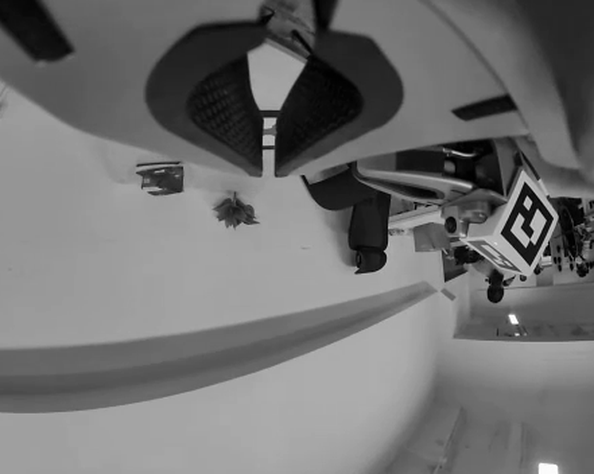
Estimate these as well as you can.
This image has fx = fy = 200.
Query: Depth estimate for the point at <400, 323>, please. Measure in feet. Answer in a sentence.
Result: It's roughly 5 ft from the lens.
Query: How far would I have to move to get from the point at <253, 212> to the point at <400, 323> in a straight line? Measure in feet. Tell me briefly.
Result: 5 ft
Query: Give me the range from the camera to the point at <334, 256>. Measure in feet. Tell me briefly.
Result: Roughly 4 ft from the viewpoint.
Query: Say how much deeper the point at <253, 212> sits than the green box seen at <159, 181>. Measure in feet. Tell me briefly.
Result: Around 1 ft, I think.
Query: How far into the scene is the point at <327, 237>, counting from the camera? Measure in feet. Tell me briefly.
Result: Roughly 4 ft from the viewpoint.
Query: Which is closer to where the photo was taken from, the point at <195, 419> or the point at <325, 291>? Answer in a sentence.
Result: Pretty sure it's the point at <195, 419>.
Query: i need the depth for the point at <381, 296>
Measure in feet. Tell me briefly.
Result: Somewhere near 5 ft.
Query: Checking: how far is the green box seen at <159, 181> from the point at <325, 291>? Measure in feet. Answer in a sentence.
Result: It comes to 3 ft.
